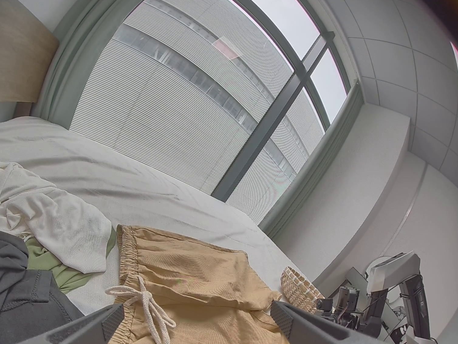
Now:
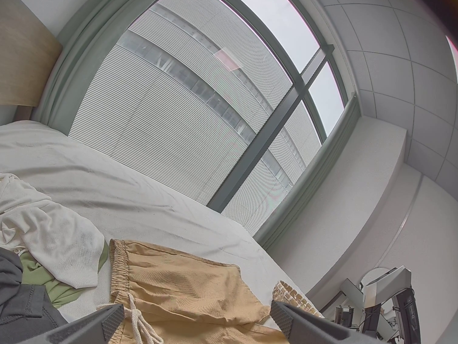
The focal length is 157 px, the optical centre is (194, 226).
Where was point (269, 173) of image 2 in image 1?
[272, 162]
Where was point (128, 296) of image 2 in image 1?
[138, 278]
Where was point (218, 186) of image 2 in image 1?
[221, 175]
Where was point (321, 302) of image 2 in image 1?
[328, 290]
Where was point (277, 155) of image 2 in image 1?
[280, 144]
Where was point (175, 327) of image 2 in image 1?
[187, 311]
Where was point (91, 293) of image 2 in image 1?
[100, 278]
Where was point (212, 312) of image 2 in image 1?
[224, 294]
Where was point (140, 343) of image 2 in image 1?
[152, 327]
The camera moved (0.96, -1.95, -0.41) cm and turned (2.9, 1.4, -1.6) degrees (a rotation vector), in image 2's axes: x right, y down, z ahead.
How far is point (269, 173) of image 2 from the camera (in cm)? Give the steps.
Match in image 1: (272, 162)
Lens distortion: too large to triangulate
Depth by eye: about 149.0 cm
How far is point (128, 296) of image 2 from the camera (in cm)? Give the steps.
Match in image 1: (138, 278)
Lens distortion: too large to triangulate
Depth by eye: about 21.0 cm
